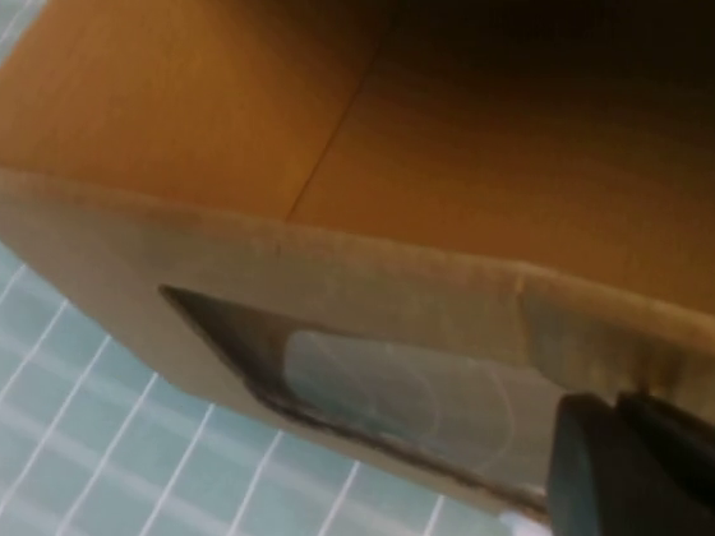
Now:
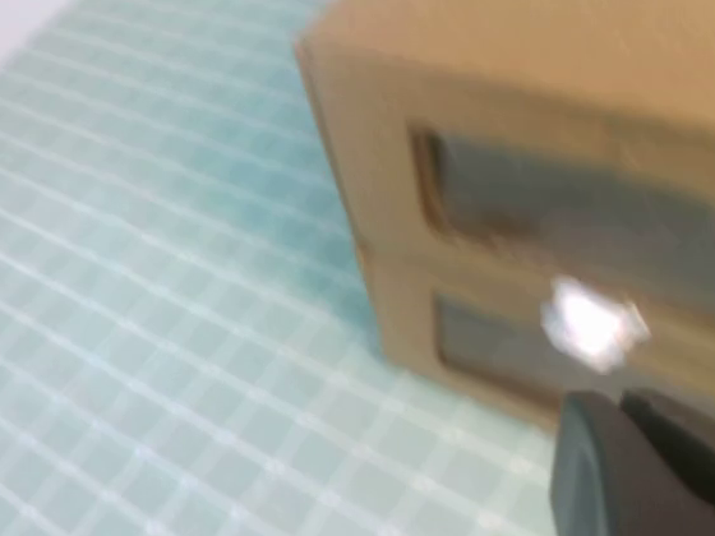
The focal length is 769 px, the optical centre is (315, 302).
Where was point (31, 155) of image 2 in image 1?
out of view
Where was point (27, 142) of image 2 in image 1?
out of view
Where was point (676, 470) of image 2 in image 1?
on the gripper
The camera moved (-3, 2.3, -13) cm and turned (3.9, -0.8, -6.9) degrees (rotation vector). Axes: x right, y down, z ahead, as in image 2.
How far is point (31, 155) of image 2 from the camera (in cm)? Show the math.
Same point in image 1: out of view, so can't triangulate
Depth ≈ 82.0 cm
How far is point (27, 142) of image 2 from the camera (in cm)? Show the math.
Same point in image 1: out of view, so can't triangulate
Depth ≈ 83.4 cm
